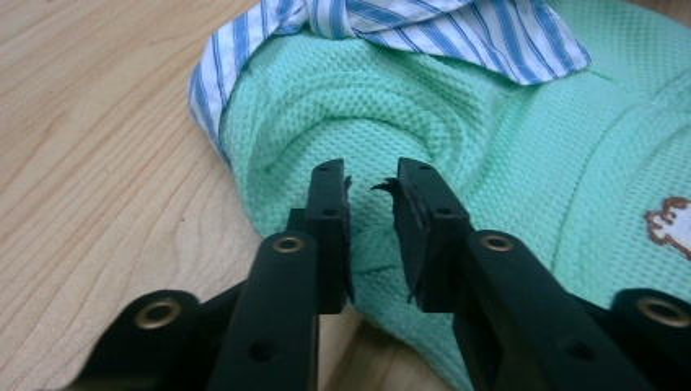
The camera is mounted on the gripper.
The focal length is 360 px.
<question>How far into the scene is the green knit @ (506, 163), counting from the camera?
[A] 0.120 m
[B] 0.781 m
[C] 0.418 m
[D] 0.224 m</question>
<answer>A</answer>
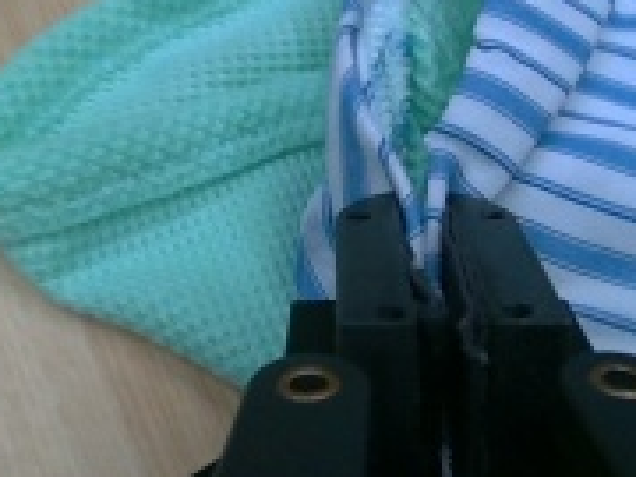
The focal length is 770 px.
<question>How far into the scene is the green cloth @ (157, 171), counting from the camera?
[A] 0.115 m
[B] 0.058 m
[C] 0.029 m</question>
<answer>A</answer>
